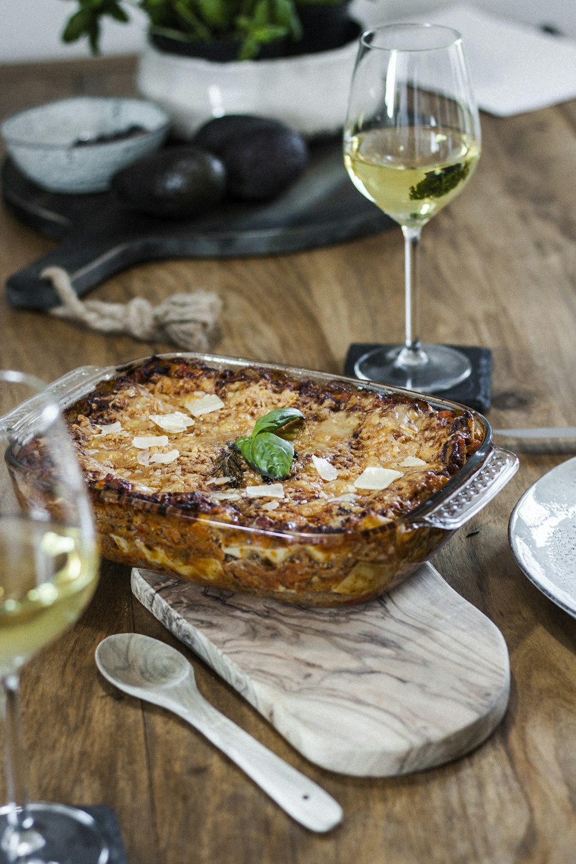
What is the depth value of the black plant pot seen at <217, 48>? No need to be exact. Somewhere near 123 centimeters.
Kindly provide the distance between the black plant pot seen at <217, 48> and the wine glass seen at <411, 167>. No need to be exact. I get 39 centimeters.
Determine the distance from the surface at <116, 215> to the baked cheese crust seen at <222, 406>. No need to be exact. It's about 38 centimeters.
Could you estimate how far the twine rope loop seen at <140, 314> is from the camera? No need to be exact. 103 centimeters.
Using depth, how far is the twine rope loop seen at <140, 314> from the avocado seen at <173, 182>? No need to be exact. Straight line: 13 centimeters.
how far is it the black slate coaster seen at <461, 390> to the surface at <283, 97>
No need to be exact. They're about 41 centimeters apart.
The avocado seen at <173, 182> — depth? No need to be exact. It's about 111 centimeters away.
